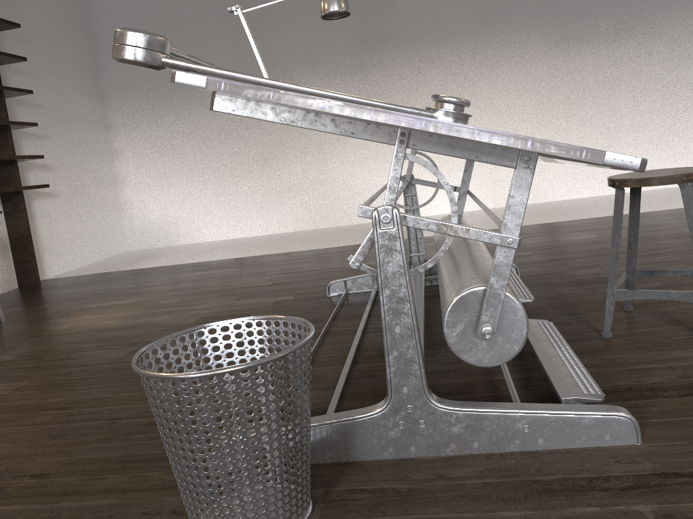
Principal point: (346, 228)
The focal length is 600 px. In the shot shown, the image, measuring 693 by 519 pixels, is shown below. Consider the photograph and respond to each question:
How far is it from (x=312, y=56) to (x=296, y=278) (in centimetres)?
328

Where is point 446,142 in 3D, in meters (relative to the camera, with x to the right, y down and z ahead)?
(0.22, -0.19, 1.34)

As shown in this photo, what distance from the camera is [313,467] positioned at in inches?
54.5

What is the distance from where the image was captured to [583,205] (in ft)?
17.9

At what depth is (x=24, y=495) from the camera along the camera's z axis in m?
1.44

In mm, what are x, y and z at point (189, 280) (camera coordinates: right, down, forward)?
(-1098, 369, 4202)

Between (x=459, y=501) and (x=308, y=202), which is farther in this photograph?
(x=308, y=202)

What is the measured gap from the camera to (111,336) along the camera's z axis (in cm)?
289

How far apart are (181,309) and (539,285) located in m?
1.89

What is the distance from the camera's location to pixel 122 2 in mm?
6457

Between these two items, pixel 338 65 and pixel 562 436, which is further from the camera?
pixel 338 65

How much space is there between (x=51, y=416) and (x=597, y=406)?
5.38ft

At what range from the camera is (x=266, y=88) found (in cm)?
115

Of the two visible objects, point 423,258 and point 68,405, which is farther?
point 423,258

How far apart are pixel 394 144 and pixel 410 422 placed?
2.07 ft

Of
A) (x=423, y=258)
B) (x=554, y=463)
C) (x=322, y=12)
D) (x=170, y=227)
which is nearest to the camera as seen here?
(x=554, y=463)

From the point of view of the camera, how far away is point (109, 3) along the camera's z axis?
21.2 feet

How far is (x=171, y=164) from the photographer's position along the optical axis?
6622mm

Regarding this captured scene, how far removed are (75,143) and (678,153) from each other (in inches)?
237

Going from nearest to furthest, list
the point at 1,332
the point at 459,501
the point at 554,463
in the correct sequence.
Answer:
the point at 459,501
the point at 554,463
the point at 1,332

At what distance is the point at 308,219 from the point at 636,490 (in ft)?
18.0

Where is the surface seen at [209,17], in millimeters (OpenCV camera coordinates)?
(-1453, -2241, 6357)

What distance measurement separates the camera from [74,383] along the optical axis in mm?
2248
